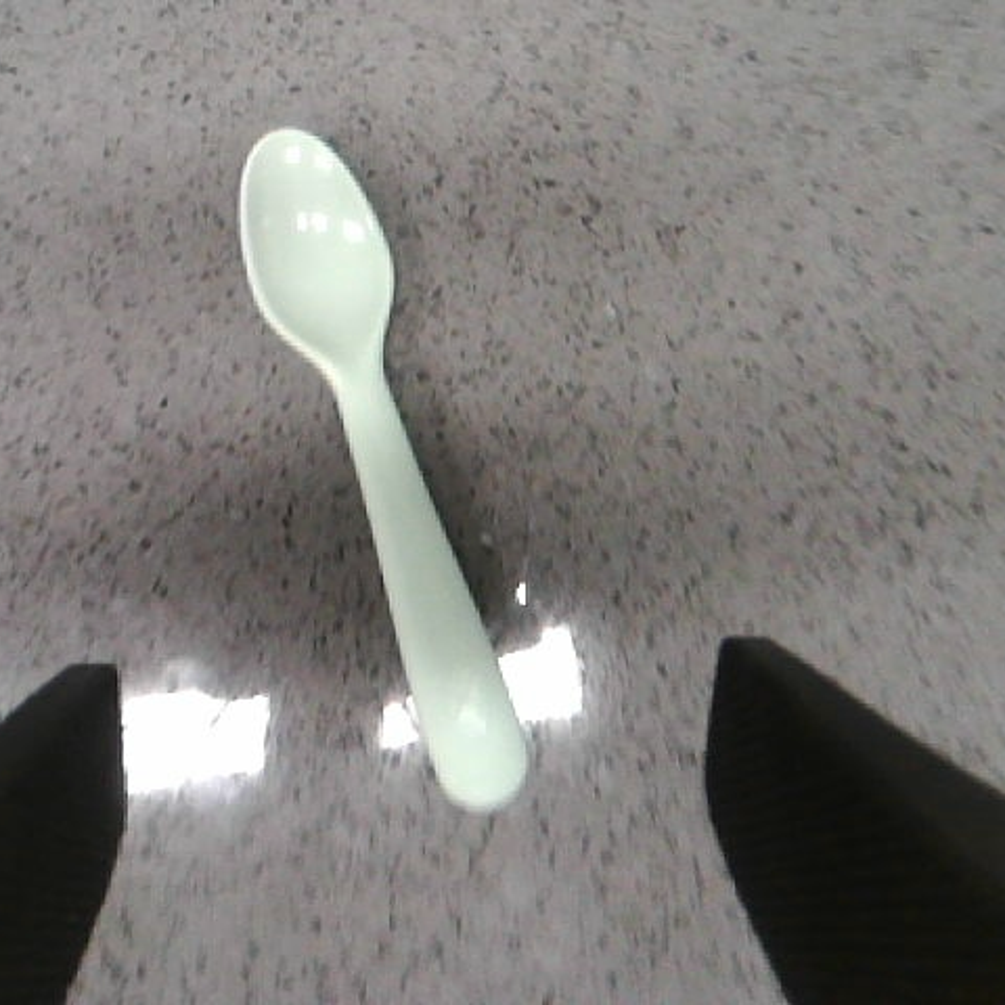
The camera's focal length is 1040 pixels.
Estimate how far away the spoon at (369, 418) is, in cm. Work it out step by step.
Actual span ≈ 15.9 cm
Edges: (274, 133), (499, 807)
Apparent span = √((499 − 274)² + (807 − 133)²) = 711 px
Depth = focal length × actual span ÷ apparent span = 1040 × 15.9 ÷ 711 = 23.3 cm
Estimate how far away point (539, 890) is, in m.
0.239
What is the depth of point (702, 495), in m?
0.248
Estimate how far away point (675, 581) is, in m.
0.246
